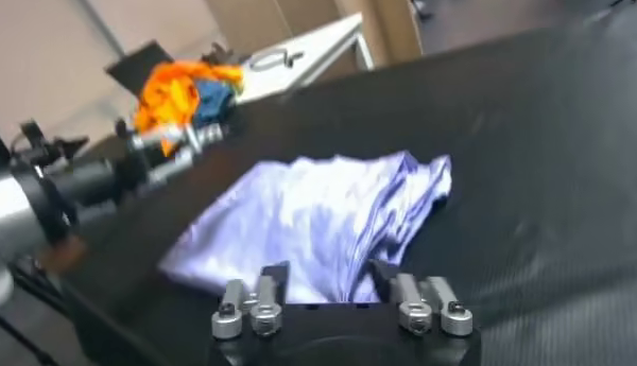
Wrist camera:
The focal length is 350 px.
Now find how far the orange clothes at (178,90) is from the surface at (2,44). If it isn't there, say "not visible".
263.7 cm
